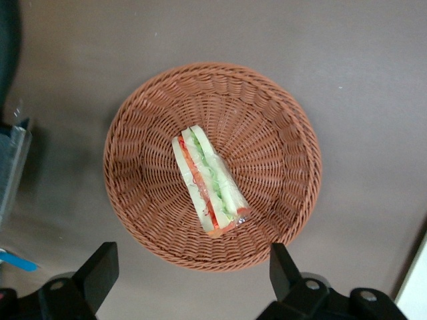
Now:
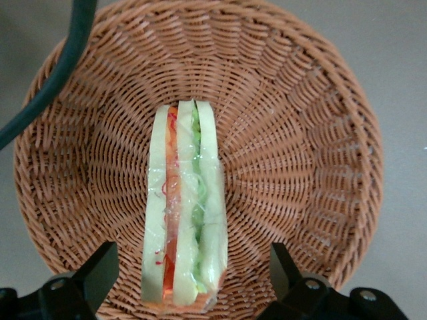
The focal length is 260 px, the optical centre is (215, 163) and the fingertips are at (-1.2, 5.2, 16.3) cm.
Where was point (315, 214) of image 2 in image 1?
[288, 183]
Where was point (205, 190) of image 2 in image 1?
[214, 172]
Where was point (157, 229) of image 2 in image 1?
[199, 200]
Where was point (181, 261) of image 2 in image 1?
[215, 209]
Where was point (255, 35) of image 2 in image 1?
[235, 83]
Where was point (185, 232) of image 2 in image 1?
[212, 195]
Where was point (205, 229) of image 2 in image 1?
[221, 190]
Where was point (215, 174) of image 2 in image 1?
[216, 162]
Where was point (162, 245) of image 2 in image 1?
[204, 206]
